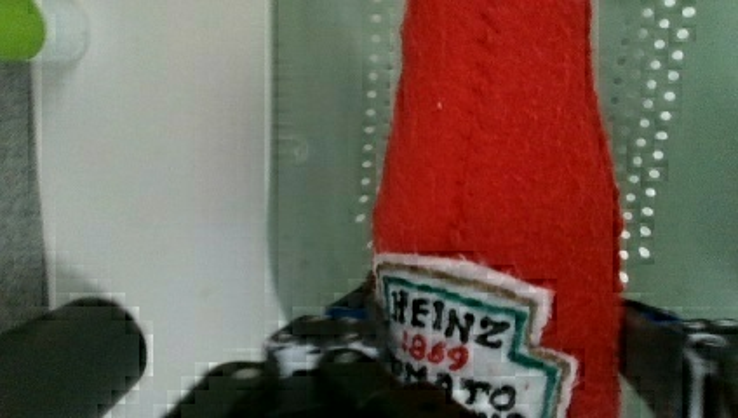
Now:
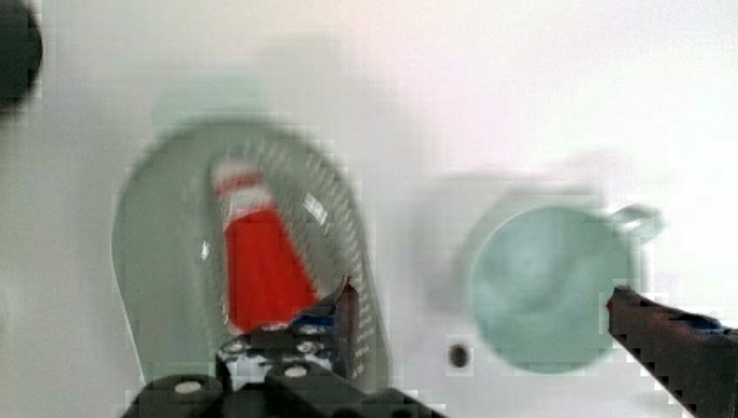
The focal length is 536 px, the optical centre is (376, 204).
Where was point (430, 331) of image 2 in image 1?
out of view
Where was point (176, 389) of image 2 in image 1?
on the gripper
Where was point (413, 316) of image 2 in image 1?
out of view
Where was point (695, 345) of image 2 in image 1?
on the gripper
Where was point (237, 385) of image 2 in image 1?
on the gripper
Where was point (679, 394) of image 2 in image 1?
on the gripper
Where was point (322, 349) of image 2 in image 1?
on the gripper
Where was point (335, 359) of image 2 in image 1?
on the gripper
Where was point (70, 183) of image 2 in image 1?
out of view
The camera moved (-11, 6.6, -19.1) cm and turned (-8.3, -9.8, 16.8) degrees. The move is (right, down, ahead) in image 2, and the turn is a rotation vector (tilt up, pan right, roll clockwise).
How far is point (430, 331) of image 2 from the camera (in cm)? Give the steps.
In image 1: out of view, so can't triangulate
Depth ~ 41.6 cm
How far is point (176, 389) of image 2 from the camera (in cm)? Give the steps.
In image 1: it moves with the camera, so can't triangulate
Depth ~ 9.6 cm
